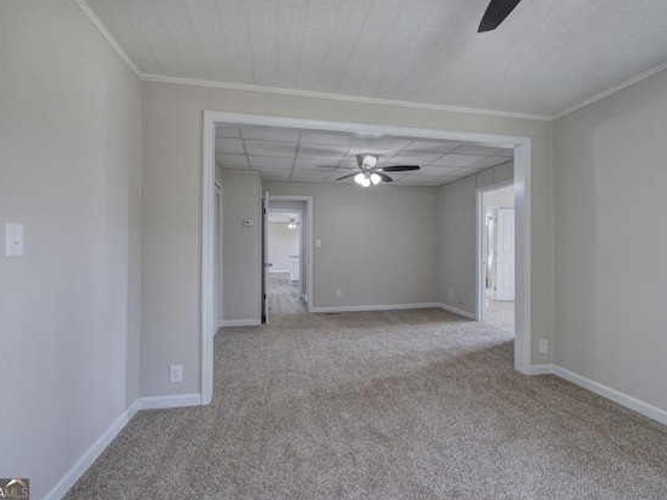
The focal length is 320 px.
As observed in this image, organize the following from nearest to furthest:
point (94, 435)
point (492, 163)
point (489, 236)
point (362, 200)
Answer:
1. point (94, 435)
2. point (492, 163)
3. point (362, 200)
4. point (489, 236)

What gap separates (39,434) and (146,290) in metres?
1.13

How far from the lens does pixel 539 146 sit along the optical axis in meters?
3.12

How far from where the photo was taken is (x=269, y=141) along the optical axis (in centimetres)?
366

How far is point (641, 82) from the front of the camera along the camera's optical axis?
7.75 ft

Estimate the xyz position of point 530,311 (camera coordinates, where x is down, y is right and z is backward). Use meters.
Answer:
(0.60, 1.91, -3.09)

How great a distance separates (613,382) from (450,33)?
2933 mm

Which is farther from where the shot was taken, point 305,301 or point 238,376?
point 305,301

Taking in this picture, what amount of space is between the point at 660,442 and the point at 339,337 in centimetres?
311

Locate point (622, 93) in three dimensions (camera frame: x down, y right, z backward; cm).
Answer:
(-124, 229, -249)

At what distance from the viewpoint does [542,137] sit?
3.13 m

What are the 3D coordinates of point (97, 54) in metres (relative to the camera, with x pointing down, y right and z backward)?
(-1.15, -1.38, -1.92)

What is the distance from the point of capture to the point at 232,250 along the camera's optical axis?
5067 millimetres

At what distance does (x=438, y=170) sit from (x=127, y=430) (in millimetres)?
4962

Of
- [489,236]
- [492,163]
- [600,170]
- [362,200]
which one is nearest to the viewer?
[600,170]

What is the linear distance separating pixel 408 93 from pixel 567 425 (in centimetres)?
277

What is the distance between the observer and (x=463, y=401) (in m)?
2.57

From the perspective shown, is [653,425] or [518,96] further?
[518,96]

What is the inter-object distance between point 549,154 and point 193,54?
3.24 meters

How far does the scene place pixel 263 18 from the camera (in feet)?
5.99

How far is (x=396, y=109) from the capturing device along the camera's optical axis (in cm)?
287

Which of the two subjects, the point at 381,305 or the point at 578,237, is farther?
the point at 381,305

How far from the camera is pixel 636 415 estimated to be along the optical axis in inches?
92.2
